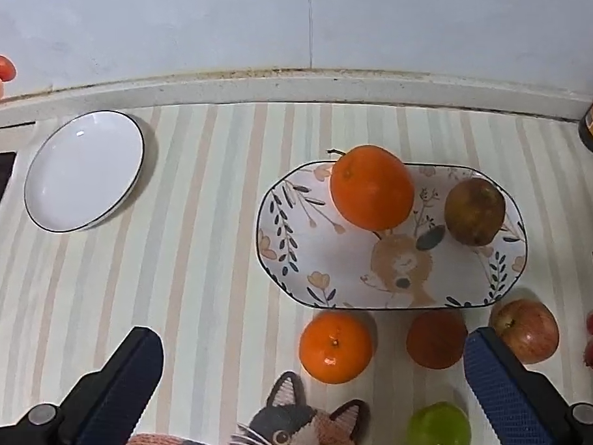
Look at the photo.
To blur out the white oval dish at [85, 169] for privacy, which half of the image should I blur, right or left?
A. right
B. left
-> B
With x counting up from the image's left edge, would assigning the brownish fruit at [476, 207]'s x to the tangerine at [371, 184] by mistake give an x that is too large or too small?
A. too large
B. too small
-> A
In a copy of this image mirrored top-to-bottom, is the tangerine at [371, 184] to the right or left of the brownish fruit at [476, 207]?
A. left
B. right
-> A
